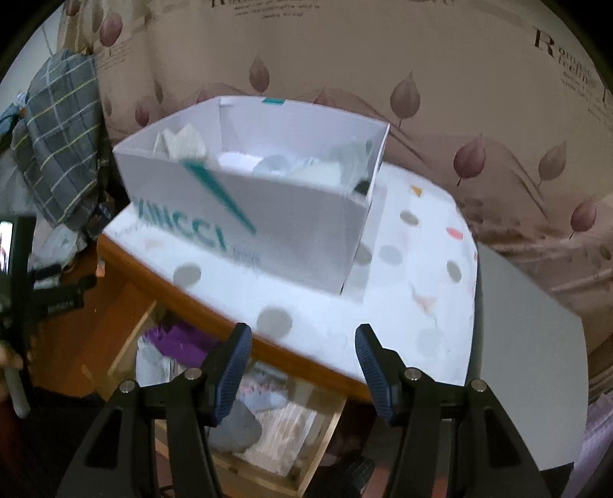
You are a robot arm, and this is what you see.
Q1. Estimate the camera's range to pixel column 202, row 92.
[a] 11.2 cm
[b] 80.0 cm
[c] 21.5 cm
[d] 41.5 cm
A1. [d]

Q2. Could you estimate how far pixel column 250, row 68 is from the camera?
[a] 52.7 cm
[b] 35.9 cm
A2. [b]

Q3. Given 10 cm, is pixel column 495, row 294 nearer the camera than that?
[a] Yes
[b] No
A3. [b]

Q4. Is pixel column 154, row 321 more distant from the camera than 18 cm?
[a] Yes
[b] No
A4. [a]

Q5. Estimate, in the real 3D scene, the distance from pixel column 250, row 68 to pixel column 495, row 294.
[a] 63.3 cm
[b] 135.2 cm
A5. [a]

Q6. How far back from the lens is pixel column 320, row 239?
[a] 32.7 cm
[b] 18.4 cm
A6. [b]

